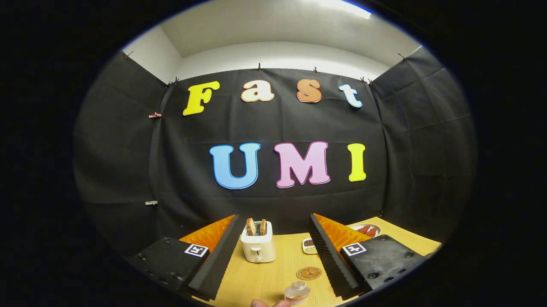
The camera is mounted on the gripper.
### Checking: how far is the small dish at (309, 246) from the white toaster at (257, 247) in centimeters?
28.6 cm

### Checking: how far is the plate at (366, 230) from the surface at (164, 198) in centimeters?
125.0 cm

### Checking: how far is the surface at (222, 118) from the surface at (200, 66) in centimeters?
81.1 cm

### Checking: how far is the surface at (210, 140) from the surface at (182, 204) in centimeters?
49.8 cm

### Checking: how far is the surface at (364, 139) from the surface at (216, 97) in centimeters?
113.7 cm

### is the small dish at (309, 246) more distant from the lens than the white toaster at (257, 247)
yes

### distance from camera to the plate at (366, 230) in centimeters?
54.5 cm

